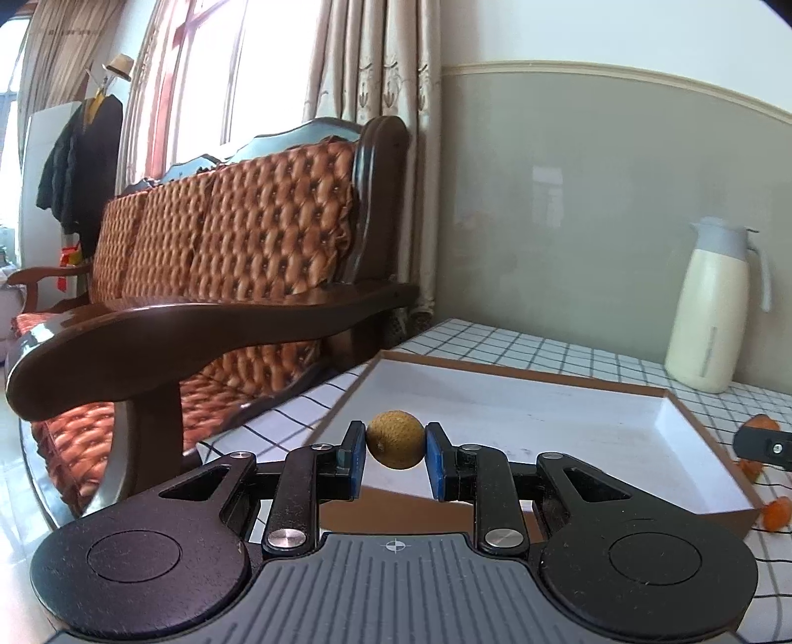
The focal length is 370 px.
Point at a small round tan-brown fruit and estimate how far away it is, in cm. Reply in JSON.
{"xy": [394, 438], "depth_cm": 13.3}
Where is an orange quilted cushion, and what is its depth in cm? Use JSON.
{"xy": [222, 258], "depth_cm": 76.6}
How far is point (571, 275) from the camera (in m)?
0.636
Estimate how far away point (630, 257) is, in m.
0.568
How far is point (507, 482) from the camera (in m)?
0.079
